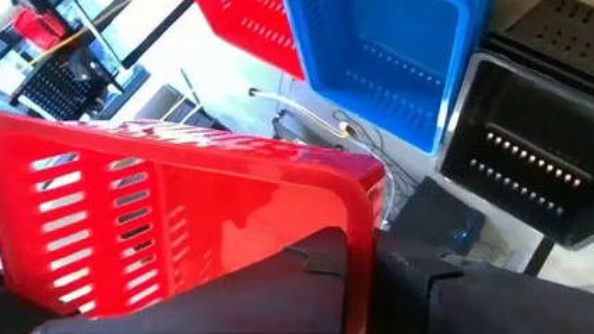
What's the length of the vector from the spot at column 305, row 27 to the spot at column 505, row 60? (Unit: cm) around 13.8 centimeters
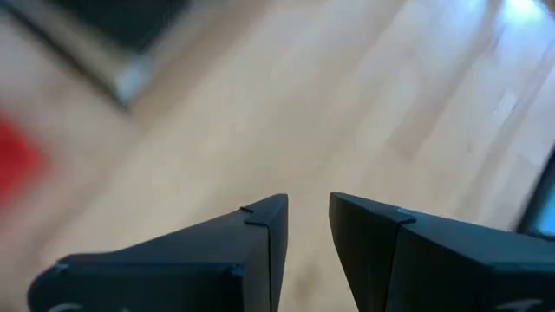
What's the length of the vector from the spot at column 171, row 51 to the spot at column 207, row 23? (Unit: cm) around 6.5 centimeters
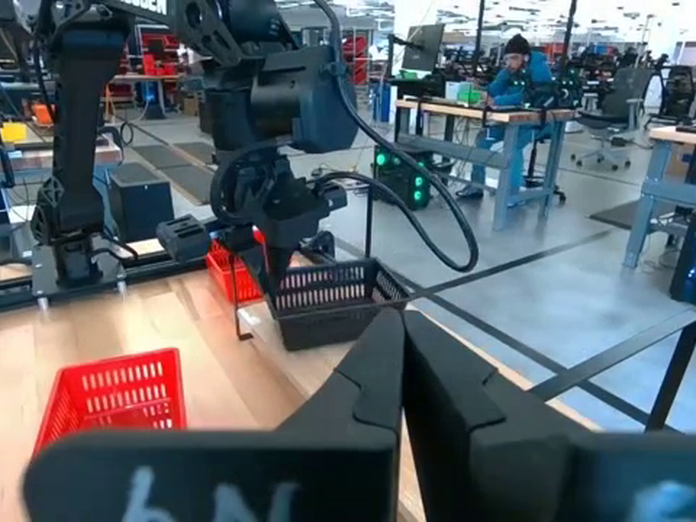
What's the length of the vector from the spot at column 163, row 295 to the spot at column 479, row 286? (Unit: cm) around 200.9 centimeters
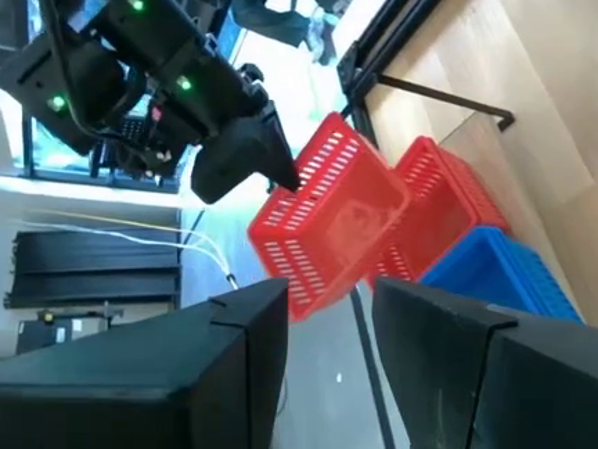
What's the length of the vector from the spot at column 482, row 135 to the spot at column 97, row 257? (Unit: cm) around 321.9 centimeters
